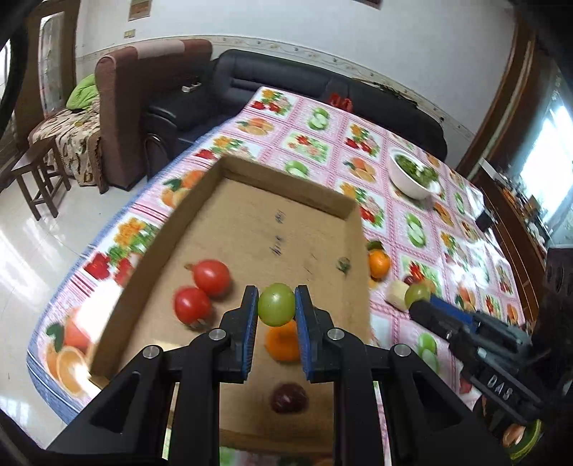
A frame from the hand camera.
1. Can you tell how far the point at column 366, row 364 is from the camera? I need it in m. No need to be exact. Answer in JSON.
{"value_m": 0.06}
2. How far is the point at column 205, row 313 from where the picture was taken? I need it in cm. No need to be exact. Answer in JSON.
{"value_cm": 17}
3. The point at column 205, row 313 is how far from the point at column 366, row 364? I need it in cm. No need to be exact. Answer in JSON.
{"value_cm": 14}
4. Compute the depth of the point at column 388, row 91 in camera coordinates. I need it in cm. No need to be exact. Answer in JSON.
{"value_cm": 122}
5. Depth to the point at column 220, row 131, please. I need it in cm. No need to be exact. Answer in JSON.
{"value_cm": 40}
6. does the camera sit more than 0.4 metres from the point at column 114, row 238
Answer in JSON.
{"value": false}
